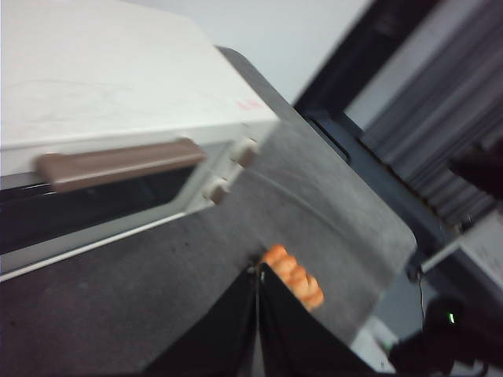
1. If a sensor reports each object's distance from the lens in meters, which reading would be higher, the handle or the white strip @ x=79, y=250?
The white strip.
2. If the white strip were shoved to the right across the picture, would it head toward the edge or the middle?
The middle.
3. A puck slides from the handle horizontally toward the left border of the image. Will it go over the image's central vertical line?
No.
